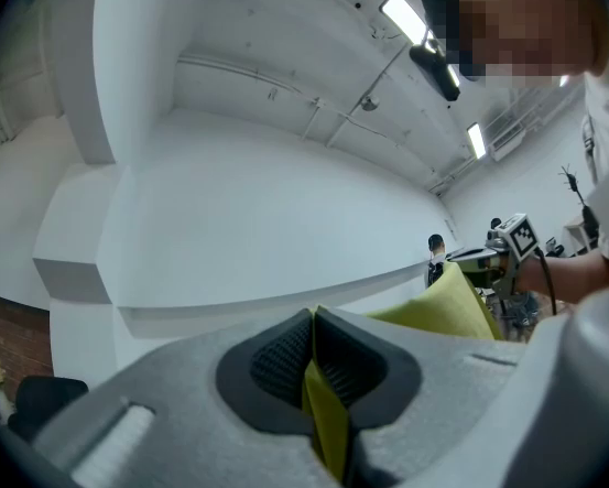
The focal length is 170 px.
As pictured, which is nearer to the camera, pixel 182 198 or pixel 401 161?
pixel 182 198

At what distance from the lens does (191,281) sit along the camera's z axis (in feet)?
2.296

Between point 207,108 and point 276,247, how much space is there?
1.499 metres

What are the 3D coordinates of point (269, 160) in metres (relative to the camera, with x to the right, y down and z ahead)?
(-0.297, -0.687, 1.263)

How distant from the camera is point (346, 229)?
1.317m

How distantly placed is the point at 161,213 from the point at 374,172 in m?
2.418

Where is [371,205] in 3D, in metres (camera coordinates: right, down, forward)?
(0.722, -0.411, 1.673)

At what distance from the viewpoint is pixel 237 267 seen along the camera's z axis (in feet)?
2.721

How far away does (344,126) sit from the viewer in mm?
1570

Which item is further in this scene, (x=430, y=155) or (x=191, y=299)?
(x=430, y=155)

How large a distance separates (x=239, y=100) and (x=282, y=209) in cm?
118.2

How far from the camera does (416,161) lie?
2251 mm

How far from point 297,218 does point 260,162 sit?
0.563m

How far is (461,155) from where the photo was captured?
8.100 ft

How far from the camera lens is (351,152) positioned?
202.3 cm

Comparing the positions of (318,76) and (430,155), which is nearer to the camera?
(318,76)

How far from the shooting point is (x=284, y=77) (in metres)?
1.137

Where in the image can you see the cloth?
(325,419)
